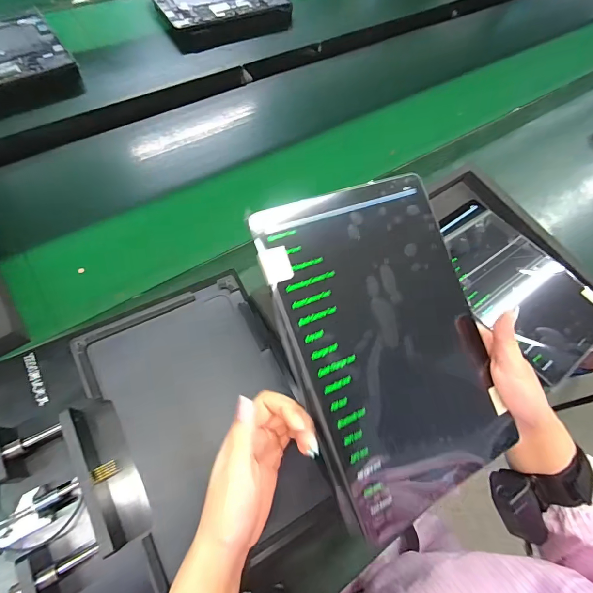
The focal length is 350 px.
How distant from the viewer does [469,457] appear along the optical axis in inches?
11.34

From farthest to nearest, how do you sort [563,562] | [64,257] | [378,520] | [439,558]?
[64,257] > [563,562] > [439,558] > [378,520]

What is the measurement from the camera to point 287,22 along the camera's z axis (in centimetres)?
74.7

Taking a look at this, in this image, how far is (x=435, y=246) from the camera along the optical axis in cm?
30.9

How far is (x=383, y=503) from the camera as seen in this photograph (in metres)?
0.26

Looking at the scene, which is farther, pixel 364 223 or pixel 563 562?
pixel 563 562

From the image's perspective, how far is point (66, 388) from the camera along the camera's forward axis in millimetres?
370

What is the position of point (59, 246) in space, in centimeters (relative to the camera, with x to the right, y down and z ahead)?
(-31.2, -6.5, 46.4)

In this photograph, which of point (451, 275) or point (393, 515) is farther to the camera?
point (451, 275)

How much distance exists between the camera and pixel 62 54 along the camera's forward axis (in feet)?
1.94

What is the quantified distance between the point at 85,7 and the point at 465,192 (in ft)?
2.67

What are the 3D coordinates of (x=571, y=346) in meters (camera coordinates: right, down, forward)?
(0.350, 0.064, 0.448)

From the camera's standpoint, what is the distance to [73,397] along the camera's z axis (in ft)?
1.20

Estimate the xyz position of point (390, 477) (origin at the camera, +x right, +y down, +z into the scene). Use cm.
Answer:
(7.1, 13.6, 26.4)

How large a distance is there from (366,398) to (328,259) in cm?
11.0

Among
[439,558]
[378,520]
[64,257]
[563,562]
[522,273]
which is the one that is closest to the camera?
[378,520]

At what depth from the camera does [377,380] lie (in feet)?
0.90

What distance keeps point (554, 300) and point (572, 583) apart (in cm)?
34.6

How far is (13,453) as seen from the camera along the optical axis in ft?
1.05

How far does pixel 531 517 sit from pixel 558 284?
1.021 ft

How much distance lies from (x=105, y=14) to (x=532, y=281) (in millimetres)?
930

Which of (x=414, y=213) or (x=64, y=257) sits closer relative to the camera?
(x=414, y=213)

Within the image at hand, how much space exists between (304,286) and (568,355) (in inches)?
15.32
